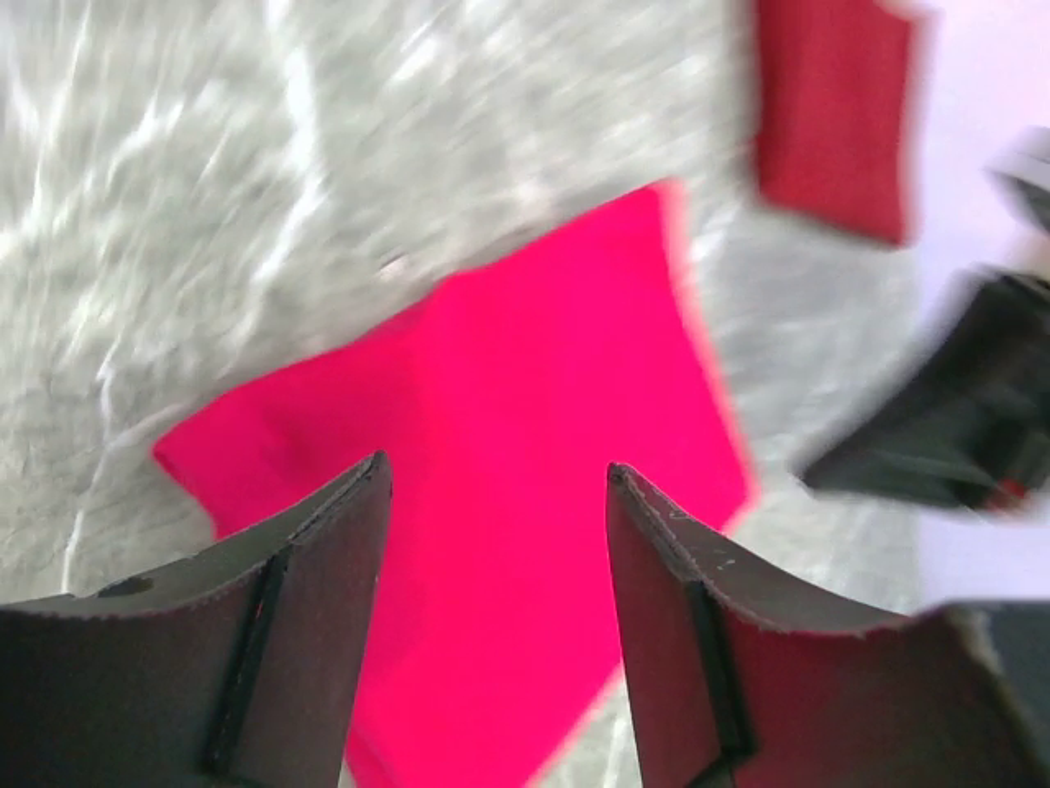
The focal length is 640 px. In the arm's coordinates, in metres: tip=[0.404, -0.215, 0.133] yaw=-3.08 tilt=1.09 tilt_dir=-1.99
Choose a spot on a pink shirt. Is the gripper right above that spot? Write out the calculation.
Pink shirt: pixel (491, 378)
Spot straight below the gripper: (318, 451)
Gap right in the picture ≈ 0.074 m
Gap up in the picture ≈ 0.029 m
Picture right, in the arm's axes = (cos(yaw), sin(yaw)) = (cos(-3.08), sin(-3.08)) = (-0.998, -0.062)
Picture up, in the arm's axes = (-sin(yaw), cos(yaw)) = (0.062, -0.998)
Move = gap right * picture right + gap up * picture up = 0.074 * (-0.998, -0.062) + 0.029 * (0.062, -0.998) = (-0.072, -0.034) m
New position = tip + move = (0.404, -0.215) + (-0.072, -0.034) = (0.332, -0.249) m
Length of the move = sqrt((-0.072)^2 + (-0.034)^2) = 0.080 m
Lined up (within 0.02 m)? 0.080 >= 0.02, so no
